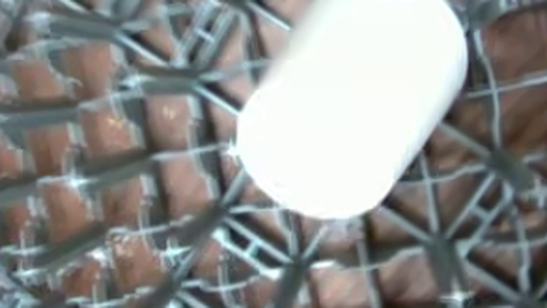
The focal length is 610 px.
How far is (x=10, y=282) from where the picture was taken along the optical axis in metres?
0.363

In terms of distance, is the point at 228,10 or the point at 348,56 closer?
the point at 348,56

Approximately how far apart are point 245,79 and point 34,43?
0.423 ft

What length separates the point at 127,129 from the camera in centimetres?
34.2

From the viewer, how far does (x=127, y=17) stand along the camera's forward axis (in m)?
0.332

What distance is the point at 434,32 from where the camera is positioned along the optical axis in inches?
8.46

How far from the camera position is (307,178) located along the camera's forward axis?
0.710 feet

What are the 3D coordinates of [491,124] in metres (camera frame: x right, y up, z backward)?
(0.108, 0.015, -0.311)

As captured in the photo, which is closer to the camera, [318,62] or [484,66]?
[318,62]

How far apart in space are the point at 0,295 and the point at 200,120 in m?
0.174

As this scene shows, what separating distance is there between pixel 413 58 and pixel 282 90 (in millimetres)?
46

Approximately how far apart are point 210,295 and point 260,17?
157mm

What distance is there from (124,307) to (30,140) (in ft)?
0.378

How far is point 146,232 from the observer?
0.347 m

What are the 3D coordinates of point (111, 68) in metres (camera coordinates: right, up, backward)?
(-0.093, 0.049, -0.340)

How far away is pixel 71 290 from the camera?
1.189 feet

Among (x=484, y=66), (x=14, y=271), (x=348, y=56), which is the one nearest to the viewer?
(x=348, y=56)

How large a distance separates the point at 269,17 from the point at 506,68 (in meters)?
0.121

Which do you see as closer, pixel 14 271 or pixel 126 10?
pixel 126 10

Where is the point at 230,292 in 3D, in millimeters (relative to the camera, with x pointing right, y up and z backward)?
(-25, -77, -339)

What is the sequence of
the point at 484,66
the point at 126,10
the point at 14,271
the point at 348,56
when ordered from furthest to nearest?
the point at 14,271
the point at 126,10
the point at 484,66
the point at 348,56

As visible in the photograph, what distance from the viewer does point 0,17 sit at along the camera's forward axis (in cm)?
34.6

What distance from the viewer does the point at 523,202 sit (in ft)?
1.026
